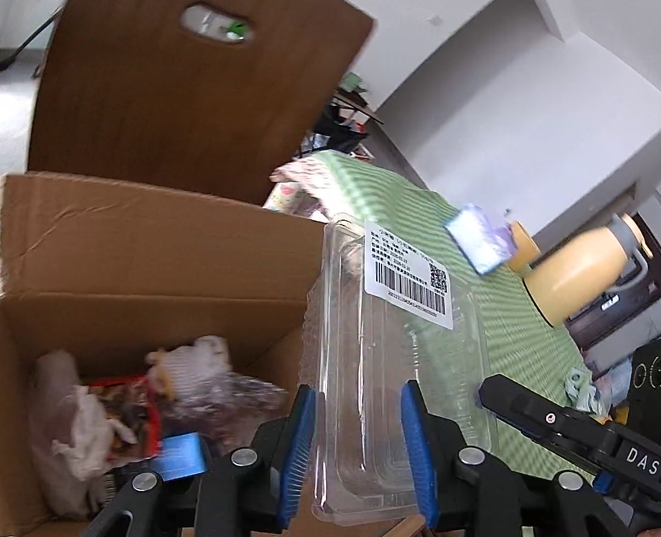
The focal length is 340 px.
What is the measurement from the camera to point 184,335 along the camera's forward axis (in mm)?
293

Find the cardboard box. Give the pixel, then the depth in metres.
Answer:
[152,248], 0.217 metres

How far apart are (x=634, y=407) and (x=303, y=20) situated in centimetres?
52.6

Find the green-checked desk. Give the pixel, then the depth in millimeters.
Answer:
[415, 215], 440 millimeters

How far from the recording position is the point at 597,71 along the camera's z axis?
2.069 meters

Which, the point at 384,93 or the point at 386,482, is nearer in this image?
the point at 386,482

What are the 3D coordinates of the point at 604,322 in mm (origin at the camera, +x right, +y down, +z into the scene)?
(3874, 648, 3601)

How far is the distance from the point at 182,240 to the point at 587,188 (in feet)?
10.279

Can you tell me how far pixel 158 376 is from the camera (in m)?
0.272

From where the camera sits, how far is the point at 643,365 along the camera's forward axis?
0.526 ft

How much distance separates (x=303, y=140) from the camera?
466 millimetres

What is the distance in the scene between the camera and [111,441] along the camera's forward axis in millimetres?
208

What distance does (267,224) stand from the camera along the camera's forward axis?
26.8 cm

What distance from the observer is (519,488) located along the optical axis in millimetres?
56

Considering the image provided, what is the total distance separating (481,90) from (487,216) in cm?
344.8

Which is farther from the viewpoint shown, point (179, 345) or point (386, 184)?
point (386, 184)

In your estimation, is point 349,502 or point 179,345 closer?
point 349,502

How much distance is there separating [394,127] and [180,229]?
4.110m

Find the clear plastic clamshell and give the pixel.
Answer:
(393, 358)

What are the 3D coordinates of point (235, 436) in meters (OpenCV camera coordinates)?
(-0.104, 0.174, 0.316)
